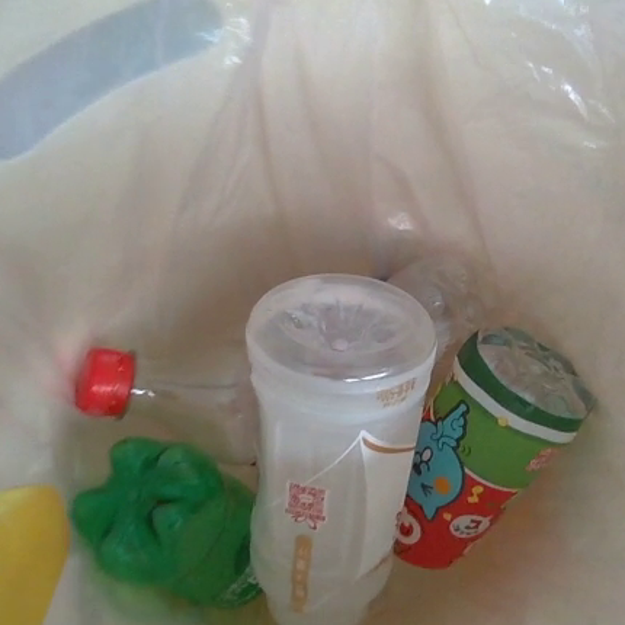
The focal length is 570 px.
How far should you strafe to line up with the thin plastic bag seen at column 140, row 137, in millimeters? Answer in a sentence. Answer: In the left-right direction, the thin plastic bag seen at column 140, row 137 is displaced from the claw by 76 millimeters left.
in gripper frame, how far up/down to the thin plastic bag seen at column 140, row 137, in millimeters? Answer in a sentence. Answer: The gripper's vertical error to the thin plastic bag seen at column 140, row 137, expressed in its own frame, is 34 millimeters up.
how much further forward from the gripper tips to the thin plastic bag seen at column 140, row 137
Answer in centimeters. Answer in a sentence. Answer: The gripper's remaining advance to be level with the thin plastic bag seen at column 140, row 137 is 14.7 centimeters.
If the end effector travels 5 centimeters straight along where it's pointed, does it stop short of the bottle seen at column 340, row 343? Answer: yes
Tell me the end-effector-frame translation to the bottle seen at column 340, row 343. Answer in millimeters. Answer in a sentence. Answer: Using the gripper's own axes, the move from the fingertips to the bottle seen at column 340, row 343 is 2 millimeters left, 33 millimeters down and 110 millimeters forward.
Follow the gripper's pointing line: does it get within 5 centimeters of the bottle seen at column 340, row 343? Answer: yes
